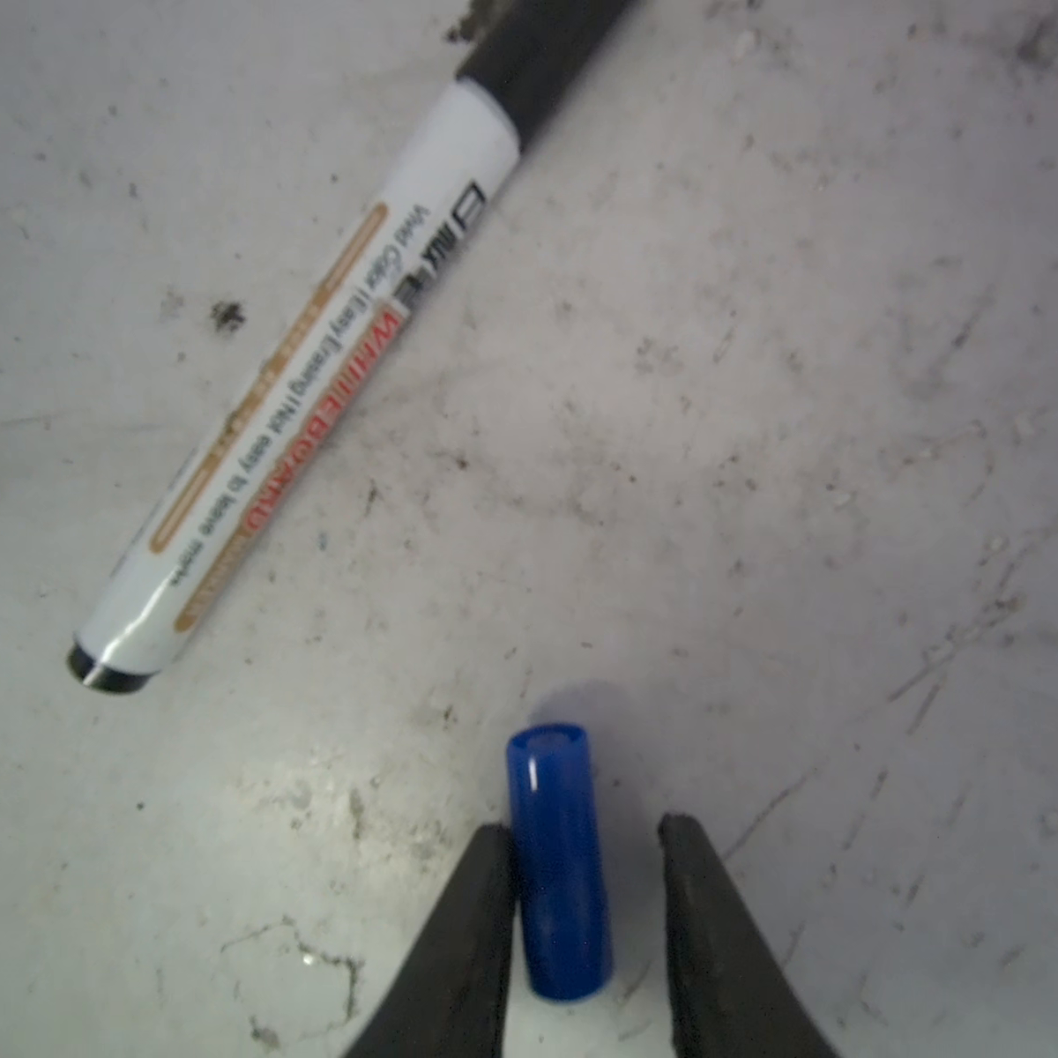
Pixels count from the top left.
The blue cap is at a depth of 9 centimeters.
